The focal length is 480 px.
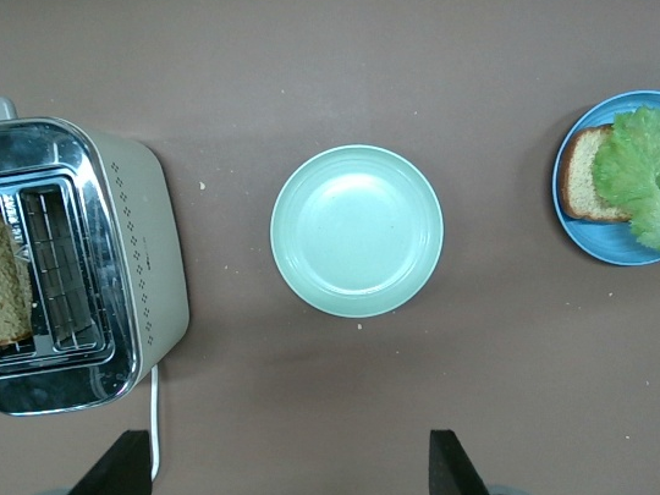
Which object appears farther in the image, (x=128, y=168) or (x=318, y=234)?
(x=318, y=234)

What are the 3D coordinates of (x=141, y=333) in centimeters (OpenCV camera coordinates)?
(-16.6, 7.5, 41.0)

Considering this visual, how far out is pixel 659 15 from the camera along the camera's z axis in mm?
549

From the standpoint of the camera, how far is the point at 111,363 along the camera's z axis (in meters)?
0.398

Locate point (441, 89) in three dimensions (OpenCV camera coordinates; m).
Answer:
(0.129, -0.182, 0.553)

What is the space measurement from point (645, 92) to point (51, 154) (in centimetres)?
60.9

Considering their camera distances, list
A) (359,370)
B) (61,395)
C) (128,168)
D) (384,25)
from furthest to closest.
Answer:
(359,370), (384,25), (128,168), (61,395)

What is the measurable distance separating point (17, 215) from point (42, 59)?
0.854 feet

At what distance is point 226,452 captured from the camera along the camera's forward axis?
59.6 cm

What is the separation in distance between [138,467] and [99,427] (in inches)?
20.92

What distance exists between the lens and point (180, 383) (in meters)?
0.585

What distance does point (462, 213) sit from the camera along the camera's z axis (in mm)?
569

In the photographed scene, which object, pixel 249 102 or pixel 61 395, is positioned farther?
pixel 249 102

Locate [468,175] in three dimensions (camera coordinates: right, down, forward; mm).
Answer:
(164, -85, 564)

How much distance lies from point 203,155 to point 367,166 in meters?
0.192

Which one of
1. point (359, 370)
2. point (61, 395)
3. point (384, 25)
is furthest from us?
point (359, 370)

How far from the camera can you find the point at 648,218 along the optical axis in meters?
0.520

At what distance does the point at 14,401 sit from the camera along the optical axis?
0.399 m

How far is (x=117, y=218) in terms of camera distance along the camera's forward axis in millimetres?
393

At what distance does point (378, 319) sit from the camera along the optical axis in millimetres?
581

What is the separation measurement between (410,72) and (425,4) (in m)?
0.077

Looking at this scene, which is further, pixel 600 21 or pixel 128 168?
pixel 600 21

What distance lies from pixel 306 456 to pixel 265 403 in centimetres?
8.7
